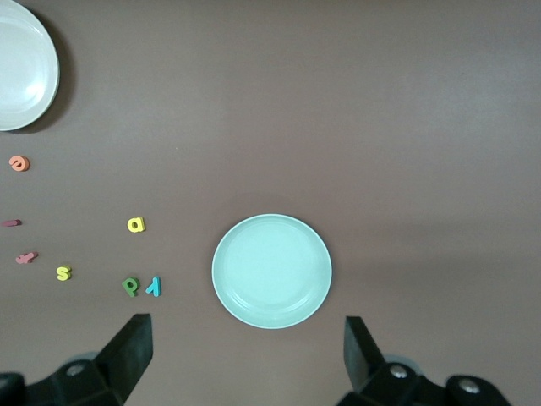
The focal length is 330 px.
- Tool tip moves 30 cm along its heading. Still short of the spot @ (x=271, y=271) afterwards?
- Yep
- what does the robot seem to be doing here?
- probably picking up or sorting small letters
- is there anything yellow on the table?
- yes, a couple of small letters
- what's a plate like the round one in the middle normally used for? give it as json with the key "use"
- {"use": "serving or holding food"}
